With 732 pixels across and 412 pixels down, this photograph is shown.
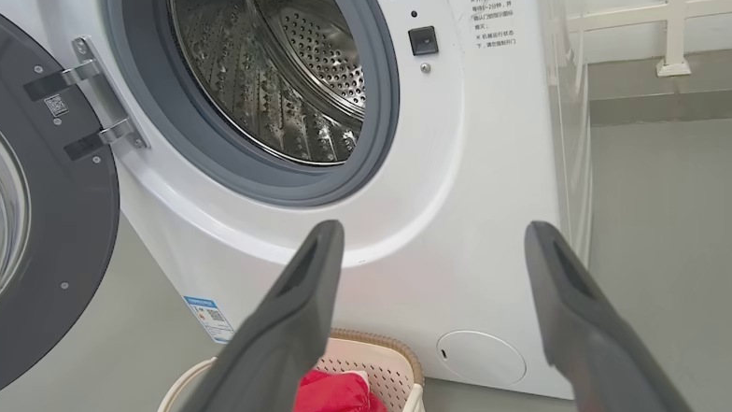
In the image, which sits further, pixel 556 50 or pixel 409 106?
pixel 409 106

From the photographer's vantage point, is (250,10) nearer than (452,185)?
No

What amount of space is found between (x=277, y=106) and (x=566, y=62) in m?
0.507

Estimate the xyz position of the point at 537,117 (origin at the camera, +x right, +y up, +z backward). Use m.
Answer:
(0.130, 0.067, -0.329)

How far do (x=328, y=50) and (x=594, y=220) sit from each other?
21.35 inches

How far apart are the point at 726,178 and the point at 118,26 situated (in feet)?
3.113

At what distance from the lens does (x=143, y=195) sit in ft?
2.020

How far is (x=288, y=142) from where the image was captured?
2.539 ft

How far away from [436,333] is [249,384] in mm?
493

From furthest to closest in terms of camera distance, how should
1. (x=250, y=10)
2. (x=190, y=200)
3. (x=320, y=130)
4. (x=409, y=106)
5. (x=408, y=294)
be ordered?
(x=320, y=130) > (x=250, y=10) > (x=190, y=200) > (x=408, y=294) > (x=409, y=106)

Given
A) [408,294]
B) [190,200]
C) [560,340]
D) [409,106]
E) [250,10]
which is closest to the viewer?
[560,340]

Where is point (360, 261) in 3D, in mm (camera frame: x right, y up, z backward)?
(-4, -61, -516)

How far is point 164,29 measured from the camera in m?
0.531

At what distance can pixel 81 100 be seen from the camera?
1.704 feet

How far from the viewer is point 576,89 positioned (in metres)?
0.483

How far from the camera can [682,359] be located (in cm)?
52.7

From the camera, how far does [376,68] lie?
0.380 metres

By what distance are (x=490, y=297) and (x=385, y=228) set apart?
13.1cm

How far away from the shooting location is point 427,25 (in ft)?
1.120

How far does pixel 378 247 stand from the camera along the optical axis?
1.653 ft

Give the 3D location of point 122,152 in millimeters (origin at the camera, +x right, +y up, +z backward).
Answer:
(-296, 66, -585)

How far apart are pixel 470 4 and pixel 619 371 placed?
11.50 inches

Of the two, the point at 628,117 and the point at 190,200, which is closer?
the point at 190,200
